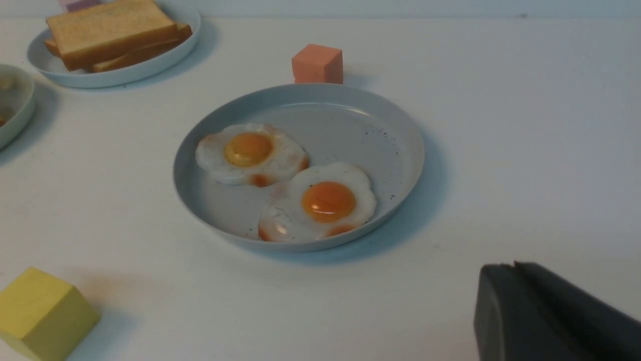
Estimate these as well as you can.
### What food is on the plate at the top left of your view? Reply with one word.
Bread

### Depth to the yellow block at x=42, y=313, please.
That's 232mm.

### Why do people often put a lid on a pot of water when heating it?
A lid keeps the heat in, so the water boils sooner.

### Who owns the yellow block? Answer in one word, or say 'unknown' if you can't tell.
Unknown

### For this image, determine the depth of pixel x=195, y=177.
It's roughly 340mm from the lens.

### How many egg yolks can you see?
I can see two egg yolks.

### What's the camera depth reading for pixel x=232, y=188?
Roughly 334mm.

